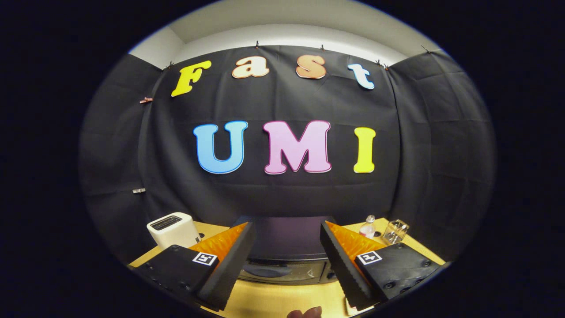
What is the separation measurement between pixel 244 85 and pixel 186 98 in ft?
1.27

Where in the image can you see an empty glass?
(395, 231)

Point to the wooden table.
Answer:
[273,300]

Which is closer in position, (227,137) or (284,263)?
(284,263)

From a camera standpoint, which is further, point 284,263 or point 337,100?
point 337,100

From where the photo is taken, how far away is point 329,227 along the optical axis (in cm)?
12.1

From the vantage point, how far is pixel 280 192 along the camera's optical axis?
0.72 meters

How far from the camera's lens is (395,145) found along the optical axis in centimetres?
76.8

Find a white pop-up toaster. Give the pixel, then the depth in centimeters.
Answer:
(173, 229), 33.9 centimeters

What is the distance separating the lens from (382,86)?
73.5 cm

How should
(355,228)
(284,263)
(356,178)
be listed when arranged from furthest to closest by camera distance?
(356,178) > (355,228) > (284,263)

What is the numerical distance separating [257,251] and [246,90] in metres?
0.82

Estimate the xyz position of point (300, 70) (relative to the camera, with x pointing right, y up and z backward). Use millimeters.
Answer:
(85, 658, -703)

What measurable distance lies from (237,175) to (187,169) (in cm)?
30.9

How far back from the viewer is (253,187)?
2.322 ft

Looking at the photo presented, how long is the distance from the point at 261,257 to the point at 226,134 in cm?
64.8

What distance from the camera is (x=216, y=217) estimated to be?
0.70 m

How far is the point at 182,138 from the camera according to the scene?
0.66 metres

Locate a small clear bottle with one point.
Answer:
(367, 226)

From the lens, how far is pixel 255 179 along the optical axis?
708 mm

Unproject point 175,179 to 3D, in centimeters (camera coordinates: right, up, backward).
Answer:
(-64.4, -9.5, -65.9)

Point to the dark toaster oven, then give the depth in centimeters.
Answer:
[286,247], 28.2 centimeters
